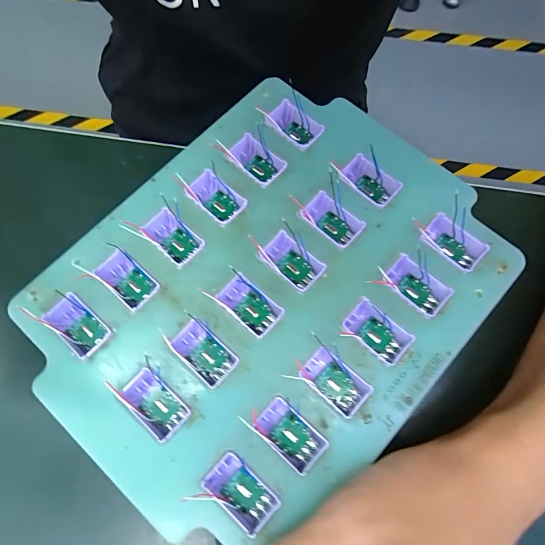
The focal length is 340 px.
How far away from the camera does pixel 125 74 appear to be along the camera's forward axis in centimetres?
41.6

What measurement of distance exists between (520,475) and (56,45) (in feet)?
2.106

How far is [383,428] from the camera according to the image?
0.147 m

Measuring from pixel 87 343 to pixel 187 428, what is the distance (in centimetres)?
6.9

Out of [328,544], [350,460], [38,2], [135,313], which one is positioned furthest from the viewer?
[38,2]

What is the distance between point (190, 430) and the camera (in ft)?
0.481

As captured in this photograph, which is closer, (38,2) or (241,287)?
(241,287)

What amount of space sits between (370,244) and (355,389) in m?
0.075

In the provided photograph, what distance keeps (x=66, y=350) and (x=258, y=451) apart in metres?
0.103

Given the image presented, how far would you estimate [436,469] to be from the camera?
13.4cm

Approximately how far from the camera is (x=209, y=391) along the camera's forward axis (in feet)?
0.502

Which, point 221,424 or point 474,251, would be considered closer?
point 221,424

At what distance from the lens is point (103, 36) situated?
20.29 inches

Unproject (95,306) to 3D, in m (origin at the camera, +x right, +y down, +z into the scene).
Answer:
(-0.088, 0.018, 0.168)

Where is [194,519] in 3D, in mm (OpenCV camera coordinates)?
(-33, 105, 132)

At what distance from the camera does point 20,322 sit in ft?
0.539

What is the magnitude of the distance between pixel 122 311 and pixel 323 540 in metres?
0.133

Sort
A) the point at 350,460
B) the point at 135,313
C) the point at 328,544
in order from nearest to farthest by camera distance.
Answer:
the point at 328,544 → the point at 350,460 → the point at 135,313

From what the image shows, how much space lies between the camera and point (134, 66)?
410 mm

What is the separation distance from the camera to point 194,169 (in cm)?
19.8

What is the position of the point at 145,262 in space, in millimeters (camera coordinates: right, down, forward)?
(-65, -3, 177)
